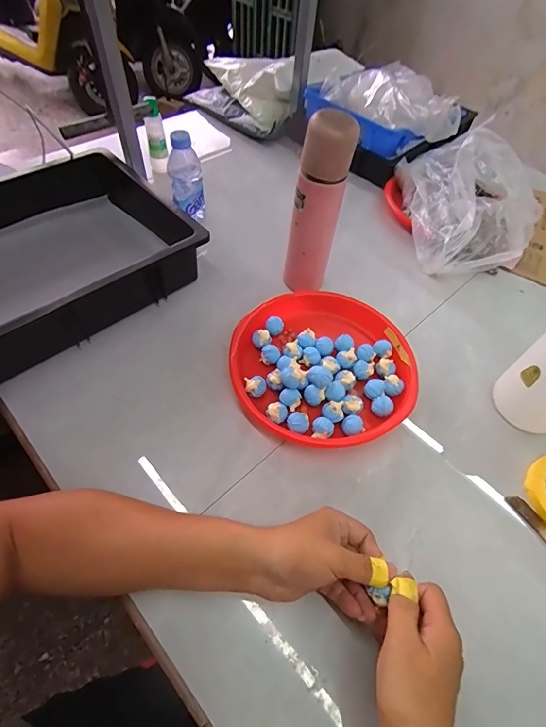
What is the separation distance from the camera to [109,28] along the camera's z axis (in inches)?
21.79

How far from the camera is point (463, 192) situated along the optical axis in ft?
2.057

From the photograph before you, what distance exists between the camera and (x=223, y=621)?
1.226 ft

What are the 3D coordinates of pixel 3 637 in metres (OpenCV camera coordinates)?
(-0.640, 0.653, 0.911)

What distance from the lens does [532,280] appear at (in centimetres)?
69.7

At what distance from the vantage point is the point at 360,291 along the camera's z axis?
0.651 metres

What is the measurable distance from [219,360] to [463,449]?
13.67 inches

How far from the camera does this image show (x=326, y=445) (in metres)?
0.462

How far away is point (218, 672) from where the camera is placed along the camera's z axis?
1.167 feet

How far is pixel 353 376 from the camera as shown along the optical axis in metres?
0.519

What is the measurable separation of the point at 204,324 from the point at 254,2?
92.15 inches

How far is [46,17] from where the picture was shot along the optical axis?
203.0 centimetres

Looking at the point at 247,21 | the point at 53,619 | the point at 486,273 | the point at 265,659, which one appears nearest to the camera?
the point at 265,659

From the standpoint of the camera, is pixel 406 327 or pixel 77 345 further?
pixel 406 327

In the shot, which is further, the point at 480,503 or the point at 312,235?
the point at 312,235

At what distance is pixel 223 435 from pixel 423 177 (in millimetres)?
603

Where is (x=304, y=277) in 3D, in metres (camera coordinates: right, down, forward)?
(0.051, -0.137, 0.614)

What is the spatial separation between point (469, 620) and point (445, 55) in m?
2.314

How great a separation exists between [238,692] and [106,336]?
1.477 feet

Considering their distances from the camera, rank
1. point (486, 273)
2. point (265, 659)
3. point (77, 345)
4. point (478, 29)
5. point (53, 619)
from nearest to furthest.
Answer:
point (265, 659) < point (77, 345) < point (486, 273) < point (53, 619) < point (478, 29)

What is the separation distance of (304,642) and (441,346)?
44.3 cm

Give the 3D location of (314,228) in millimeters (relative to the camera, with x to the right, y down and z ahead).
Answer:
(58, -192, 543)

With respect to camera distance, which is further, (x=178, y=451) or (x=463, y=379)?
(x=463, y=379)
